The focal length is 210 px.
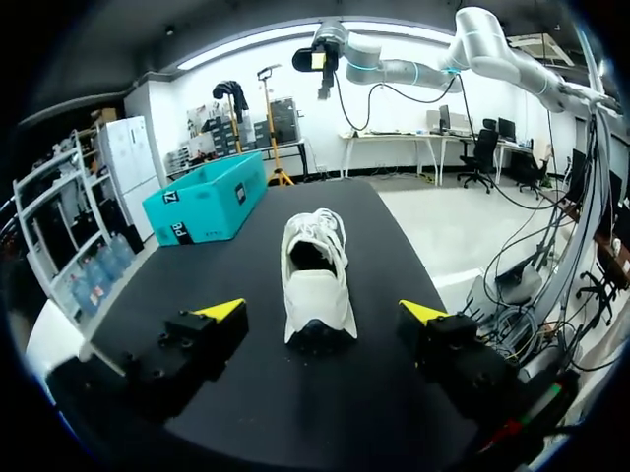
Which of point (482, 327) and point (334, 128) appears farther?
point (334, 128)

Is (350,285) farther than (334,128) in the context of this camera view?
No

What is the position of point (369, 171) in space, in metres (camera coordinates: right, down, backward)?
(0.817, -0.976, -3.234)

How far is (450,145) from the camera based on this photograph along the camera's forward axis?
277.1cm

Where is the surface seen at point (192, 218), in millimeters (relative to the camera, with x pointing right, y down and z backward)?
(-327, -32, -461)

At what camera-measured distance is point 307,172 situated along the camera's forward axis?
3.06 metres

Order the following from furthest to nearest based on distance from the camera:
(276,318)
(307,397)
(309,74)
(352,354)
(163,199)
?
(309,74), (163,199), (276,318), (352,354), (307,397)

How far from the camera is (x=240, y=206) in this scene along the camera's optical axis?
1.827 feet

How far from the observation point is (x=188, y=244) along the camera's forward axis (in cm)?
50.3

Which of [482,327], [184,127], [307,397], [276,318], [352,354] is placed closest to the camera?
[307,397]

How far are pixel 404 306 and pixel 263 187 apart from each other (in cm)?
75.1

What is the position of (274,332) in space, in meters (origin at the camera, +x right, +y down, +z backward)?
(-0.063, 0.141, -0.258)

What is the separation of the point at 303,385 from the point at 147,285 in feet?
1.42

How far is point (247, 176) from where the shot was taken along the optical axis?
61.7 cm

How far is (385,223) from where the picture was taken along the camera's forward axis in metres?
0.48

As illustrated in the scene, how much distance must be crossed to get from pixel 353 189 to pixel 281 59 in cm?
297.0

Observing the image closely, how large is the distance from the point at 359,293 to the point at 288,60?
10.936ft

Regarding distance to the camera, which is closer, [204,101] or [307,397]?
[307,397]

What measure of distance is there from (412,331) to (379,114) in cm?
331.3

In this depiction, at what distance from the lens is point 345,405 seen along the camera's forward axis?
161mm

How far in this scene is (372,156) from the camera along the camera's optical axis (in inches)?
122.30

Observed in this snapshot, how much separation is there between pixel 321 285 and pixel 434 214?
6.947 ft

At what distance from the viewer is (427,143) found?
2558 mm
